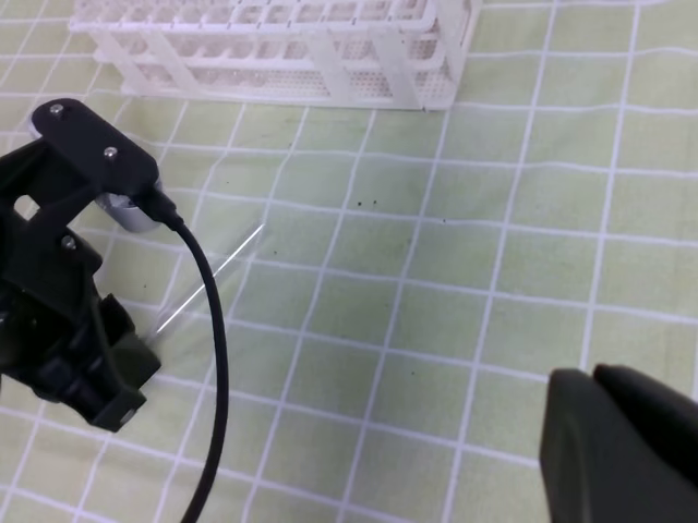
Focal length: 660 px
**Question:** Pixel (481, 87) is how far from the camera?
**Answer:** 398 mm

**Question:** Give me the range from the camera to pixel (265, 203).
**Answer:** 409 mm

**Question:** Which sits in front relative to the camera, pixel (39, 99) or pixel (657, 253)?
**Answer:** Pixel (657, 253)

